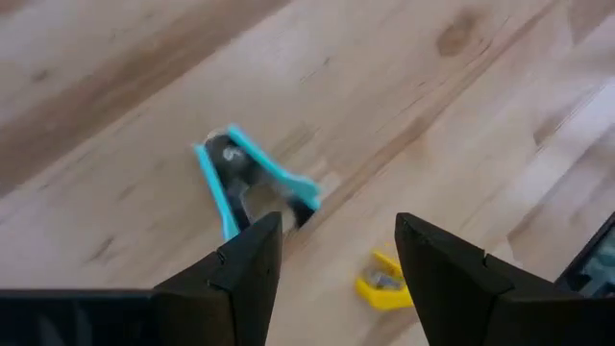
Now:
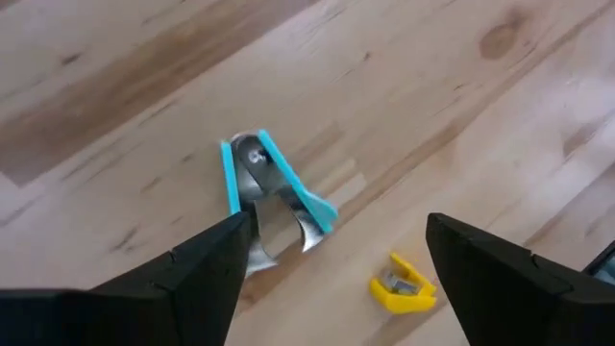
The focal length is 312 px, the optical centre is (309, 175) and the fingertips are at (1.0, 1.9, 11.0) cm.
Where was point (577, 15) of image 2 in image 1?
[524, 14]
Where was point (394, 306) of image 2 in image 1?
[379, 302]
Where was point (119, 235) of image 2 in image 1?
[96, 245]
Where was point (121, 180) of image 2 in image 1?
[97, 188]
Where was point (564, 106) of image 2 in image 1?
[528, 98]
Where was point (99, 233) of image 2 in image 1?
[77, 242]
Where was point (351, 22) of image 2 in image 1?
[310, 29]
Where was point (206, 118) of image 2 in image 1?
[177, 124]
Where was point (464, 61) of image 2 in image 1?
[422, 60]
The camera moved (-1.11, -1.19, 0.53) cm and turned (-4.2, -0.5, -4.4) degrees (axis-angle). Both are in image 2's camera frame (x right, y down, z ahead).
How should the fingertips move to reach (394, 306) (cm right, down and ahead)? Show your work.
Same point in image 1: (379, 302)
Lens distortion: small
Without the rotation = (379, 302) rotated by (4.2, 0.5, 4.4) degrees = (371, 281)
Parallax in y = 281 - 306 = -25 px
Pixels from centre = 281 - 175 = 106 px
Depth = (focal length * move down - pixels from centre * move ahead) / parallax = (312 * (-1.19) - 106 * 0.53) / (-25) = (-371.28 - 56.18) / (-25) = -427.46 / (-25) = 17.1 cm
Right of the camera = (x - centre x) * depth / focal length = (394 - 309) * 17.1 / 312 = 4.7 cm
Down from the camera = (y - centre y) * depth / focal length = (306 - 175) * 17.1 / 312 = 7.2 cm
Offset = (right, down, depth) - fingertips = (4.7, 7.2, 17.1) - (1.0, 1.9, 11.0) = (3.7, 5.3, 6.1) cm
Between the fingers? no
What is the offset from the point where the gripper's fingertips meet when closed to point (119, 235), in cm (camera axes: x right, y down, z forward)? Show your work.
Same point in image 1: (96, 245)
Lens distortion: small
Without the rotation = (96, 245) rotated by (4.2, 0.5, 4.4) degrees = (99, 205)
Parallax in y = 205 - 235 = -30 px
Pixels from centre = 205 - 175 = 30 px
Depth = (focal length * move down - pixels from centre * move ahead) / parallax = (312 * (-1.19) - 30 * 0.53) / (-30) = (-371.28 - 15.9) / (-30) = -387.18 / (-30) = 12.9 cm
Right of the camera = (x - centre x) * depth / focal length = (119 - 309) * 12.9 / 312 = -7.9 cm
Down from the camera = (y - centre y) * depth / focal length = (235 - 175) * 12.9 / 312 = 2.5 cm
Offset = (right, down, depth) - fingertips = (-7.9, 2.5, 12.9) - (1.0, 1.9, 11.0) = (-8.9, 0.6, 1.9) cm
Between the fingers? no
